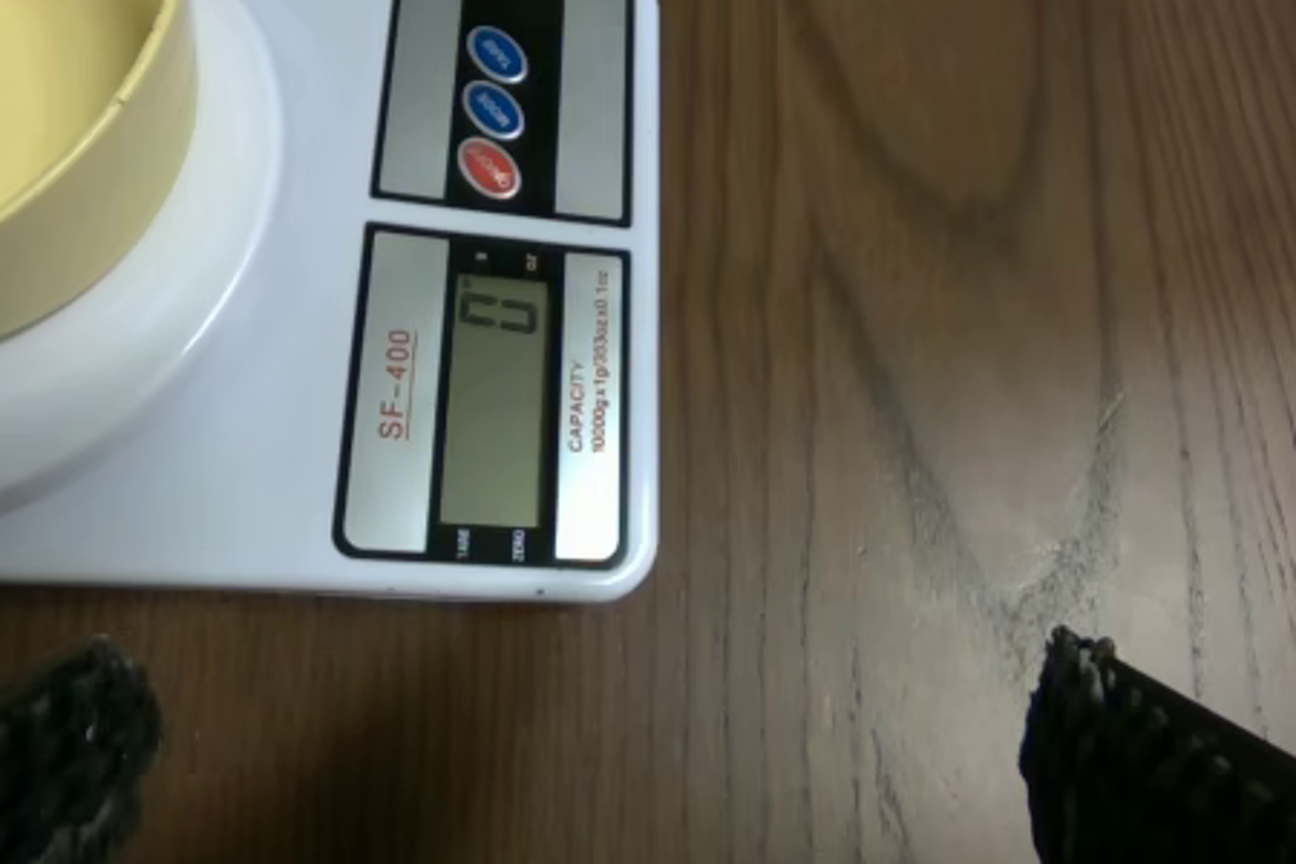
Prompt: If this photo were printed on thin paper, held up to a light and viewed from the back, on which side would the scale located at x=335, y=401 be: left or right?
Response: Right

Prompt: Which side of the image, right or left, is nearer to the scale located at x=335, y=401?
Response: Left

